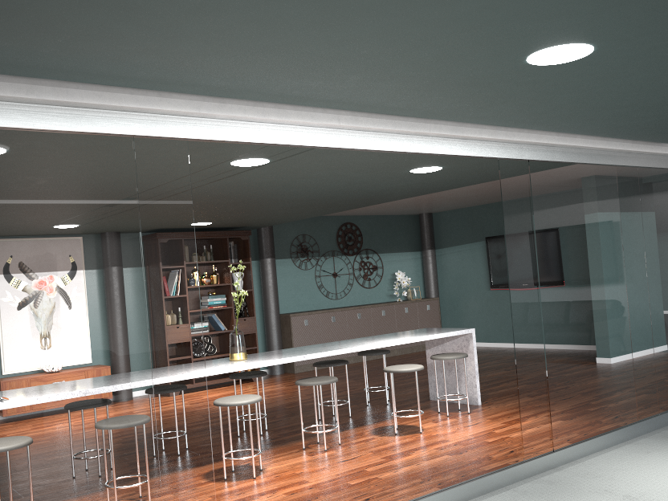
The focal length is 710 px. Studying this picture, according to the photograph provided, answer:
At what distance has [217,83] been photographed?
9.04 ft

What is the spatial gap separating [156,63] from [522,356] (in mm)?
2785

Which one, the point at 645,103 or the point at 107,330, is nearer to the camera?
the point at 107,330

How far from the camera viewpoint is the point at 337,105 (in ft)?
10.7

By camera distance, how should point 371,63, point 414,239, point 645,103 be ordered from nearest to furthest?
point 371,63
point 645,103
point 414,239

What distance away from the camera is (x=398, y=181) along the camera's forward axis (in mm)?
6111

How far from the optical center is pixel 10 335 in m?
2.48

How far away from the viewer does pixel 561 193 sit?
4589mm

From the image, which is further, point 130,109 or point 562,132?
point 562,132

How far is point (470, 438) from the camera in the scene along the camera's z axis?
5.20 meters

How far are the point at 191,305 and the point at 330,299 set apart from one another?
25.8ft

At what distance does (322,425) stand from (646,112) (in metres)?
3.12

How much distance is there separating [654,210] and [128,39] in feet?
14.2

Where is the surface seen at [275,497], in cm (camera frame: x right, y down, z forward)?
(-34, 145, 413)

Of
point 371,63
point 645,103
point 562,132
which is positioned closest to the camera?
point 371,63

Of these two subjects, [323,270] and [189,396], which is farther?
[323,270]

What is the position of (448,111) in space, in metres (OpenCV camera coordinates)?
(0.57, -0.69, 3.57)

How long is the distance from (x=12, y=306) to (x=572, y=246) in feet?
11.2

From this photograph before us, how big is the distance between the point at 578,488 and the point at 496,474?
17.2 inches

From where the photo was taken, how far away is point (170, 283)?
288 cm

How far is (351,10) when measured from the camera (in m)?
2.13

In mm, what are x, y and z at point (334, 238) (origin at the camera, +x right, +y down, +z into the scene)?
(5, -177, 10897)

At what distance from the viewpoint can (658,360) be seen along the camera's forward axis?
17.0 ft
